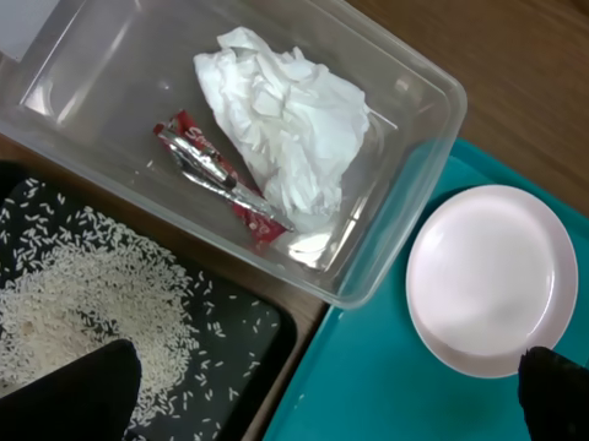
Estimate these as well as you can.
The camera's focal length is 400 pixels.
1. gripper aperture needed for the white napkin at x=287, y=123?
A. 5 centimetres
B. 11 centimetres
B
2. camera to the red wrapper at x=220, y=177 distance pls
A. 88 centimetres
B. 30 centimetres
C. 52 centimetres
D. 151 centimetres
B
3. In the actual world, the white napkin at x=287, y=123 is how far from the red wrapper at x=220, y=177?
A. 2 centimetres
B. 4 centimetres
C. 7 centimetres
C
